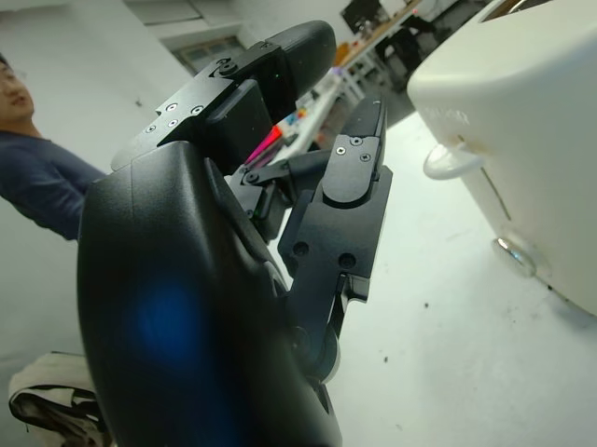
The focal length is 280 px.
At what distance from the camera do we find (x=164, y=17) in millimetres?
3121

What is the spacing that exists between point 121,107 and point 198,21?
199.2cm

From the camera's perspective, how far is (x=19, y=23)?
1907 millimetres

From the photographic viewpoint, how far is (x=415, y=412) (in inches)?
8.22

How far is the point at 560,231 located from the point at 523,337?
9.9 cm

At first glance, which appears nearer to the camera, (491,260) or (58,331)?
(491,260)

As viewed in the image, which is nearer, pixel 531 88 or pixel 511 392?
pixel 531 88

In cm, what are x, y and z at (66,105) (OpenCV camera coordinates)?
(-161.2, -79.2, 196.5)

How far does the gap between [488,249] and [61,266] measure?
210.2 centimetres

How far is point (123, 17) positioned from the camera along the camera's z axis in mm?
2580

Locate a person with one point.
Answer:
[38,177]

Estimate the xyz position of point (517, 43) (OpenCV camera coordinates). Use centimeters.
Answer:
(8.8, -6.7, 10.5)

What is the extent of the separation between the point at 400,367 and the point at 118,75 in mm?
2935

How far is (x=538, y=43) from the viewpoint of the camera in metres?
0.095

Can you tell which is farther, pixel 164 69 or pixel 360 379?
pixel 164 69

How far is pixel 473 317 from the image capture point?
227mm

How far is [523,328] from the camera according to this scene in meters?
0.197

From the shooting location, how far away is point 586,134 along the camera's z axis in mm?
97
